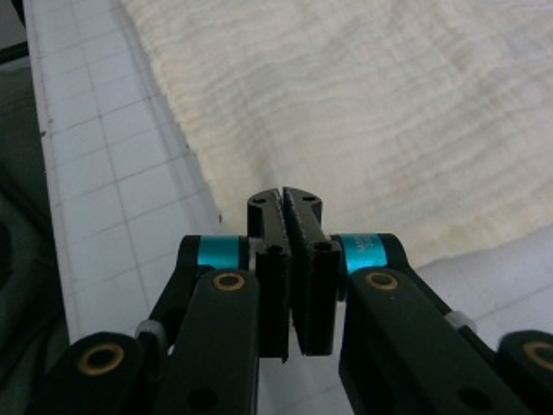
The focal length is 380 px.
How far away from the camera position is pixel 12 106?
0.886 feet

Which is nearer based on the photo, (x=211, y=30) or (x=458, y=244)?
(x=458, y=244)

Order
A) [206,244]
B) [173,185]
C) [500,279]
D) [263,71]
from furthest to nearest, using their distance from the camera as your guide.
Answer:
1. [263,71]
2. [173,185]
3. [500,279]
4. [206,244]

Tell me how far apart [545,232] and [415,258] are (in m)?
0.041

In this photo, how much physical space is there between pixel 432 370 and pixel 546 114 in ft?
0.439

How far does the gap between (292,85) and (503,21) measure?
0.098m

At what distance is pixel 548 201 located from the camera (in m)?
0.129

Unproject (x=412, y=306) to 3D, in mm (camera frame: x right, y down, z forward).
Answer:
(23, 17, 66)

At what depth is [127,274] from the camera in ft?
0.401

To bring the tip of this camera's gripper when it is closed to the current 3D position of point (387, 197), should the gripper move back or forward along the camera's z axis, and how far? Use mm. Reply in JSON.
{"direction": "forward", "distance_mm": 19}

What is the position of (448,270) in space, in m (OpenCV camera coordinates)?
(0.051, 0.019, 0.118)

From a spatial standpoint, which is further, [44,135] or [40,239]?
[40,239]

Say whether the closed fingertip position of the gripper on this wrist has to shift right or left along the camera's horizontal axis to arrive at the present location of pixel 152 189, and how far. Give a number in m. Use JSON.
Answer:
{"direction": "left", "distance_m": 0.045}

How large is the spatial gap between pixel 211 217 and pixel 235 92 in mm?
61

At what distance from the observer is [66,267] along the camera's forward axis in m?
0.125

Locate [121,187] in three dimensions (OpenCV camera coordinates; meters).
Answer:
(-0.060, -0.008, 0.140)

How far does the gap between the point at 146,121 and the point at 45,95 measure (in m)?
0.057

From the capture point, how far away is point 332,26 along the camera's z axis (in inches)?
7.03

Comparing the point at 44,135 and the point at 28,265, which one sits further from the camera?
the point at 28,265

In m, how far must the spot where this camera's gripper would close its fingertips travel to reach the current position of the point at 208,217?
0.029

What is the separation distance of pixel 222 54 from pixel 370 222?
0.106m

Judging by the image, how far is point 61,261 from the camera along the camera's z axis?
0.126 m

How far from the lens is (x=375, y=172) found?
0.449 ft

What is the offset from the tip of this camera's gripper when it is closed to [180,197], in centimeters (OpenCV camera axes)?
(-3.4, -1.0, 2.3)

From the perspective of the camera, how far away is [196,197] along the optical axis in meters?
0.136

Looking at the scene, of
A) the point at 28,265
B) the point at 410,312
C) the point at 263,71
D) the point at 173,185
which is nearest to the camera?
the point at 410,312

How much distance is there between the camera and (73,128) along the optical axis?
15.6 centimetres
